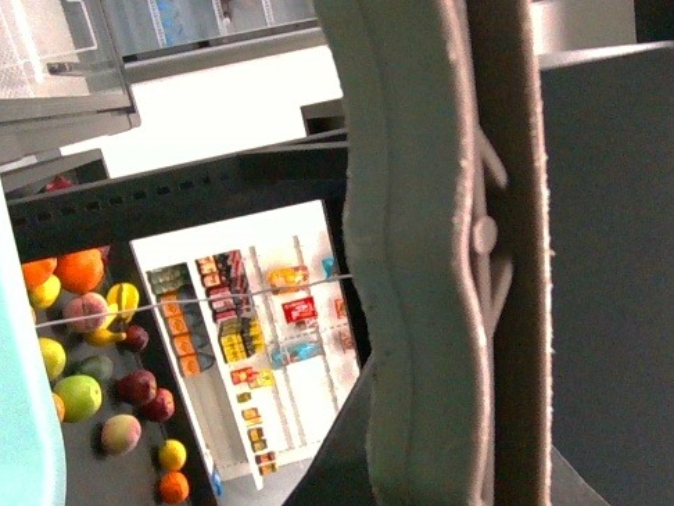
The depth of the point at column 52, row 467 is 21.3 cm.
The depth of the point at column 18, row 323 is 20.9 cm.
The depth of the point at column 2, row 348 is 20.8 cm.
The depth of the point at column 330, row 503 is 6.4 cm.
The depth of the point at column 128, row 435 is 120.4 cm.
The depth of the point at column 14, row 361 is 20.9 cm.
